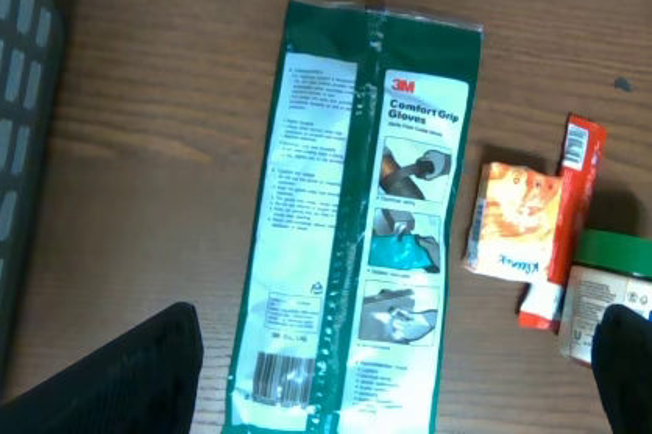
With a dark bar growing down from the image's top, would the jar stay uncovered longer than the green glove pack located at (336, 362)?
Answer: no
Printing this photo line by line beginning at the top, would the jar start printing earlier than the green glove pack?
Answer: yes
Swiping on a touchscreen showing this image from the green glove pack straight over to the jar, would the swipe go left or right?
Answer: right
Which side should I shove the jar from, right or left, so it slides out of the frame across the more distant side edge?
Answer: right
